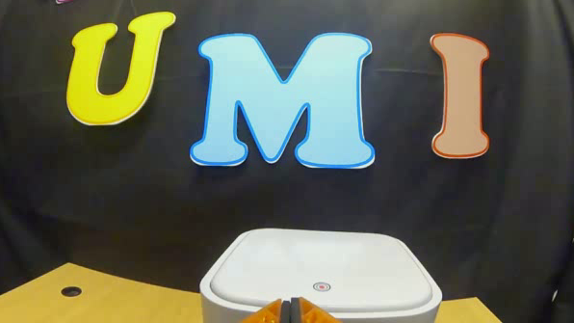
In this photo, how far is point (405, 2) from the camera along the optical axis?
1.816ft

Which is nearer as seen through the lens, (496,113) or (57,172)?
(496,113)

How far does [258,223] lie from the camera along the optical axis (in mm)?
602

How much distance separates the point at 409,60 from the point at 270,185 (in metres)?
0.40

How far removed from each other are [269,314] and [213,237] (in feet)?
1.72

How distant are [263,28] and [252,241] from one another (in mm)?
488

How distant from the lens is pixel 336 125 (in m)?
0.55

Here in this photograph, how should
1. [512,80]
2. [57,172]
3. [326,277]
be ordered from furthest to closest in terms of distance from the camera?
[57,172] > [512,80] > [326,277]

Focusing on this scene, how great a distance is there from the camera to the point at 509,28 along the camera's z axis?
525mm

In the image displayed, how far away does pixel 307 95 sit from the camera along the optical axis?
55.4 centimetres

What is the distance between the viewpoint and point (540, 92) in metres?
0.51

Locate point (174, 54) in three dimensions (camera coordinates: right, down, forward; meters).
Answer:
(-0.243, -0.264, 0.598)

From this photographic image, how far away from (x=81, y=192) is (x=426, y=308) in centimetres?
76.1

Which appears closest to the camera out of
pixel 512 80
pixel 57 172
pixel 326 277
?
pixel 326 277

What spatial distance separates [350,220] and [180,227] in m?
0.36

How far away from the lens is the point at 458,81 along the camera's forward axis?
0.54 metres

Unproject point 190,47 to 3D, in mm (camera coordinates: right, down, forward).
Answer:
(-208, -277, 595)

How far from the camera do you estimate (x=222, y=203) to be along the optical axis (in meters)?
0.60

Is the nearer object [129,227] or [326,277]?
[326,277]

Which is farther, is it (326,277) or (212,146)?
(212,146)

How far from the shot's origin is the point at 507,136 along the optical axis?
0.55m

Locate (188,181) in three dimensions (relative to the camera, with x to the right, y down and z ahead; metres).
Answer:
(-0.202, 0.046, 0.605)

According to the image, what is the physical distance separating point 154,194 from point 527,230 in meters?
0.86
